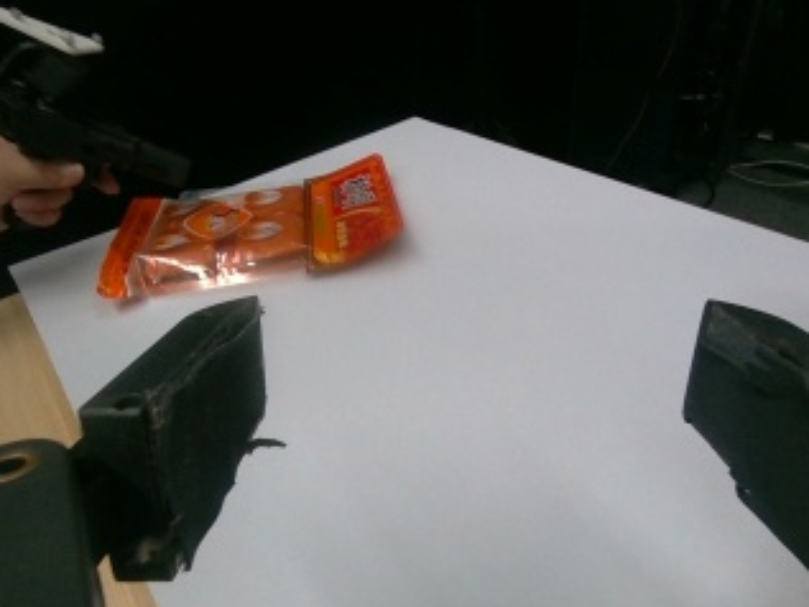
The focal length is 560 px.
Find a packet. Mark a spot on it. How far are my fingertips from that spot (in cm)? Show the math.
Where the fingertips would meet: pixel (463, 337), depth: about 11.2 cm
Packet: pixel (197, 241), depth: about 49.0 cm
Ahead = object depth - fingertip depth = 49.0 - 11.2 = 37.8 cm
Right of the fingertips: about -20.5 cm
Down from the fingertips: about -6.3 cm
Straight-line distance = sqrt(ahead^2 + right^2 + down^2) = sqrt(37.8^2 + (-20.5)^2 + (-6.3)^2) = 43.5 cm
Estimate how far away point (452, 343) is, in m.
0.383
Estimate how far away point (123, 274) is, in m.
0.454
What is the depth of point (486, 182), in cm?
57.5
